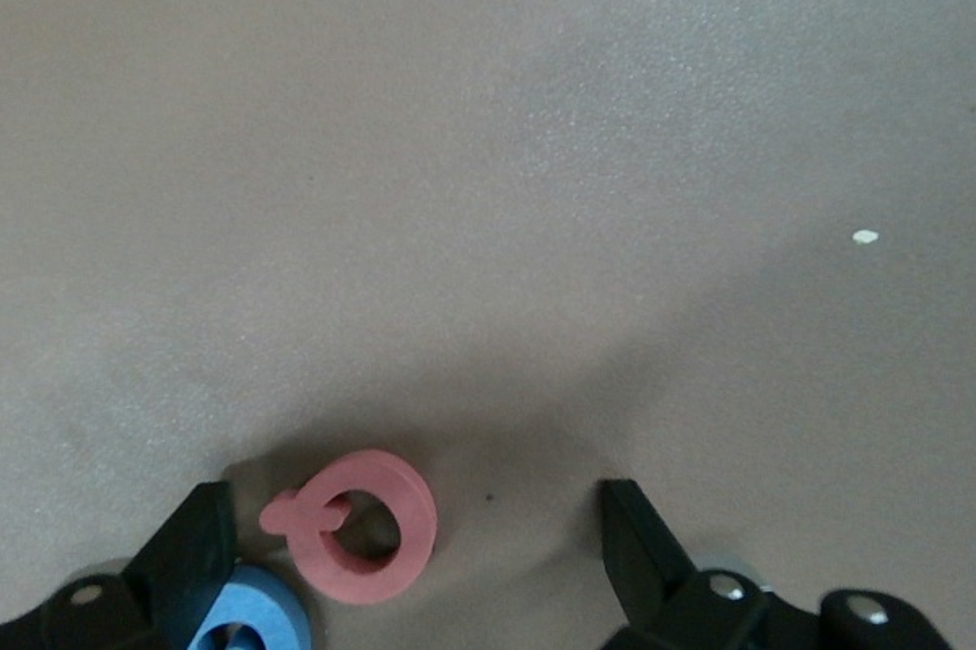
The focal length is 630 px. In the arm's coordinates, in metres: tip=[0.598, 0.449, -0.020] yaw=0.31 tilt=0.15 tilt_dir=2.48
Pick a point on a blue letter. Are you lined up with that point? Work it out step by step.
Blue letter: at (251, 621)
Going straight down, the gripper lands at: (417, 491)
Offset right in the picture ~ -0.034 m
Offset up in the picture ~ -0.022 m
Picture right, in the arm's axes = (cos(yaw), sin(yaw)) = (cos(0.31), sin(0.31)) = (0.952, 0.305)
Picture up, in the arm's axes = (-sin(yaw), cos(yaw)) = (-0.305, 0.952)
Move = offset right * picture right + offset up * picture up = -0.034 * (0.952, 0.305) + (-0.022) * (-0.305, 0.952) = (-0.026, -0.031) m
New position = tip + move = (0.598, 0.449) + (-0.026, -0.031) = (0.572, 0.418) m
Length of the move = sqrt((-0.026)**2 + (-0.031)**2) = 0.040 m
Lined up (within 0.02 m)? 0.040 >= 0.02, so no
